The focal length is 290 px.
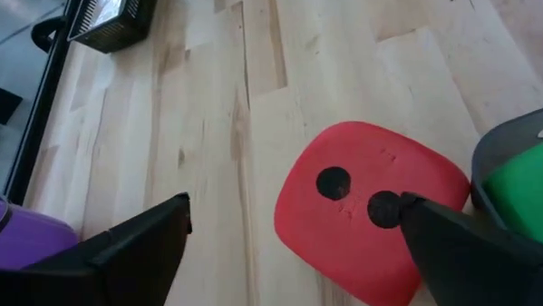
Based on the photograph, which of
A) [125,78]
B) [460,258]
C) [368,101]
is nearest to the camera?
[460,258]

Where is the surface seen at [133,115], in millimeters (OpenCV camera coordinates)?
(-178, -48, 376)

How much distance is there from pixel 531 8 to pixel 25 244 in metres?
0.456

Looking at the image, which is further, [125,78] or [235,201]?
[125,78]

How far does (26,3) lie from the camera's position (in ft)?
11.880

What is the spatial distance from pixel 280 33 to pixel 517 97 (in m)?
0.221

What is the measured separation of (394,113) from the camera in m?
0.234

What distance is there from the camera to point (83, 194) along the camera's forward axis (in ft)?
1.171

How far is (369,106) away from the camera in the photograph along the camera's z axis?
0.245m

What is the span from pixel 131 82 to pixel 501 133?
1.370 ft

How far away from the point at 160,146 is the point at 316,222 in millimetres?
242

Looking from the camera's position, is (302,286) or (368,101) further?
(368,101)

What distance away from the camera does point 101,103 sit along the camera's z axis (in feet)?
1.373

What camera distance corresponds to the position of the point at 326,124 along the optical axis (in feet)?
0.836

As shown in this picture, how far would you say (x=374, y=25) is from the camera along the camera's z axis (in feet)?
0.900

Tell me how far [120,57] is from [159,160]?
22.5 cm

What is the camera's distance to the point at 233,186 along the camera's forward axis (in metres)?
0.270

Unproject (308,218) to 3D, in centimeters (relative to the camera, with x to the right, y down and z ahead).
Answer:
(1.8, 3.3, 14.6)

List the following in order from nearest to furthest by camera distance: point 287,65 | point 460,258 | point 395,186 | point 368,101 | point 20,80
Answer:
1. point 460,258
2. point 395,186
3. point 368,101
4. point 287,65
5. point 20,80

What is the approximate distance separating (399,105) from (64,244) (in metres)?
0.346

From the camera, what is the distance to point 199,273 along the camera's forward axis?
0.251 m

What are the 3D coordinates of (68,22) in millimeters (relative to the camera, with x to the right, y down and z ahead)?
(-389, -250, 553)

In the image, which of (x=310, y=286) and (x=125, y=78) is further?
(x=125, y=78)
